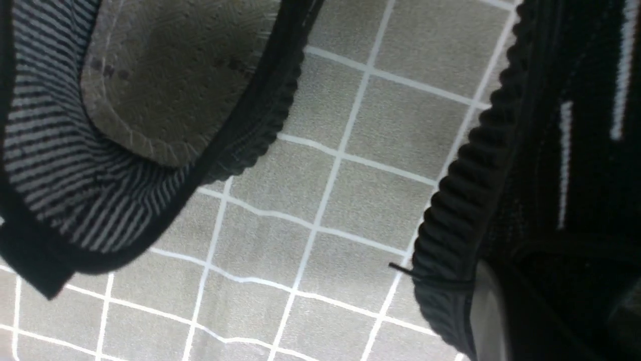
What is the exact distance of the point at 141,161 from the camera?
0.561 feet

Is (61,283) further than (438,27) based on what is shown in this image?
No

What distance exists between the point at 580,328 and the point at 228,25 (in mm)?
143

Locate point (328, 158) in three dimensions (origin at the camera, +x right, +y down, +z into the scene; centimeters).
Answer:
(-0.1, -1.4, 21.2)

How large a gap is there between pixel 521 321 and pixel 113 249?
0.098 metres

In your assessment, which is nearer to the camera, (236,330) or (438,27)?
(438,27)

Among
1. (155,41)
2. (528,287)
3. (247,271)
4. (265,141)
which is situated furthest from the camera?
(247,271)

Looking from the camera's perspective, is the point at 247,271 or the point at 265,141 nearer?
the point at 265,141

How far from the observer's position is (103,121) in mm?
174

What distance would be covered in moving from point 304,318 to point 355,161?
9.3cm

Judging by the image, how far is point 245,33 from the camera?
16.5cm

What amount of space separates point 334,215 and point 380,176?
30 millimetres

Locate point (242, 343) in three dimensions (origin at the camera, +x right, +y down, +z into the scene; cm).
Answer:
(-4.9, 8.6, 25.3)

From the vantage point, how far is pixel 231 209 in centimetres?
22.5

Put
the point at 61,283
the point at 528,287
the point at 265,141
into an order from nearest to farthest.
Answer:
1. the point at 528,287
2. the point at 61,283
3. the point at 265,141

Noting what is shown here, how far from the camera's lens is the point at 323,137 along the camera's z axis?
8.22 inches

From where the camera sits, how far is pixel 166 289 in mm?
245

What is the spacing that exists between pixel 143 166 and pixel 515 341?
13.7 centimetres

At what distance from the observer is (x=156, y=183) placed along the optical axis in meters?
0.152

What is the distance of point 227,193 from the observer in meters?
0.222

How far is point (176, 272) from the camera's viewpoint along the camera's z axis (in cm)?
24.0

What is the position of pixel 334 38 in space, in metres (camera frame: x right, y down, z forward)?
(0.002, -0.064, 0.193)

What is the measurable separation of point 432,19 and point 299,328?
16.8 centimetres
